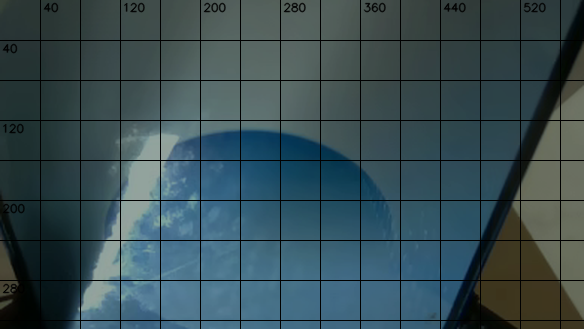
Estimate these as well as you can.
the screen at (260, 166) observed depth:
73mm
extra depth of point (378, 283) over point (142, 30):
26mm
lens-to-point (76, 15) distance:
60mm
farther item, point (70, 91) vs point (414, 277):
Point (414, 277)
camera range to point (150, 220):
77mm
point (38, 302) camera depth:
85mm
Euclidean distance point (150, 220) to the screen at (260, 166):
21mm
